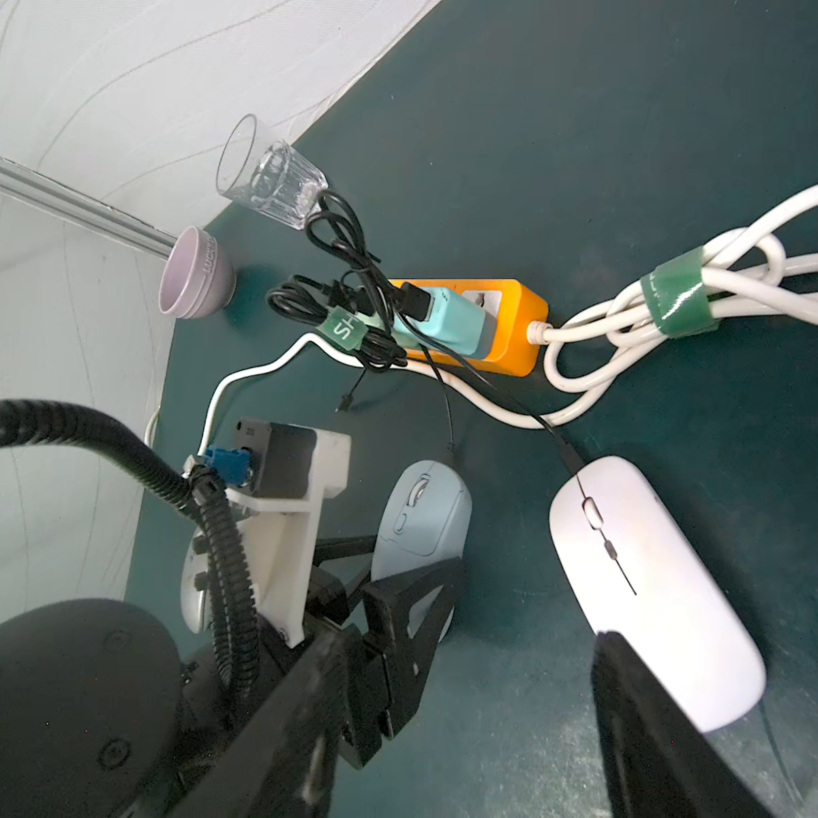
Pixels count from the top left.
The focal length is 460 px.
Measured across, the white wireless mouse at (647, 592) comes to 5.2 cm.
